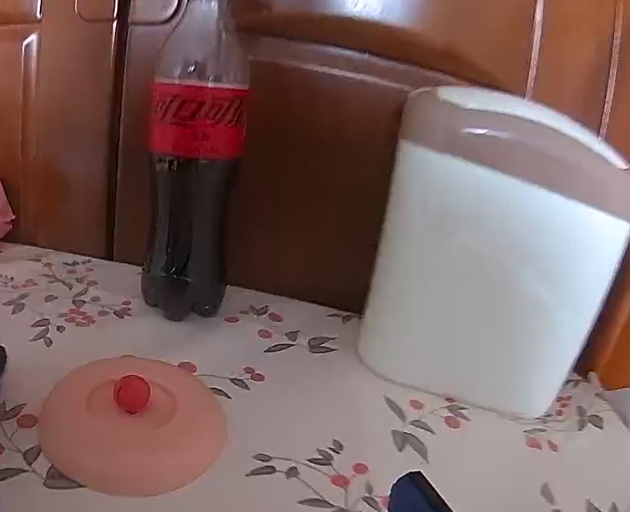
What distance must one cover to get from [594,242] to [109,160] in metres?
0.36

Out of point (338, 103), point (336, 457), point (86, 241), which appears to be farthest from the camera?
point (86, 241)

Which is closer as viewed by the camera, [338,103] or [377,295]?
[377,295]

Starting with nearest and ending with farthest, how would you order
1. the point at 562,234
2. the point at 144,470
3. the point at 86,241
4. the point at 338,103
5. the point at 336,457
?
the point at 144,470, the point at 336,457, the point at 562,234, the point at 338,103, the point at 86,241

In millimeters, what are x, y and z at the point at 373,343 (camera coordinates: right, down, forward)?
(41, 57, 329)

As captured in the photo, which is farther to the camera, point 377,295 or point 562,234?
point 377,295

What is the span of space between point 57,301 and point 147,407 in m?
0.15

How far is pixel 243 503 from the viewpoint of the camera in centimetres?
19.9

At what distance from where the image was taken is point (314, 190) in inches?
15.00

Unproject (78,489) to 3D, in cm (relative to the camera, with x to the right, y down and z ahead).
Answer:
(-10.1, 10.2, 17.9)

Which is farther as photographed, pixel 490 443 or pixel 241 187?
pixel 241 187

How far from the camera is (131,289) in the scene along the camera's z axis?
1.184 feet

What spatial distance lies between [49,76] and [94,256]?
169 millimetres

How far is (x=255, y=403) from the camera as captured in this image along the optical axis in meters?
0.27

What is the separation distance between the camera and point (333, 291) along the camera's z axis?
1.325 feet

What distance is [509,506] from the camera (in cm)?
23.2

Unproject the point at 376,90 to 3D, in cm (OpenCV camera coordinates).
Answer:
(5.1, -12.4, 35.6)

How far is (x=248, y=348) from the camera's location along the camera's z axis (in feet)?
1.05

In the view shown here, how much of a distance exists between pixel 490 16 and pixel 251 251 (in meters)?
0.28

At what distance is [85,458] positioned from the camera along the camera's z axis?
190mm

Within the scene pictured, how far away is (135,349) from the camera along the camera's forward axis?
0.954 feet

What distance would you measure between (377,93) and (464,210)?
0.416 feet

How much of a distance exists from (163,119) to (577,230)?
10.14 inches
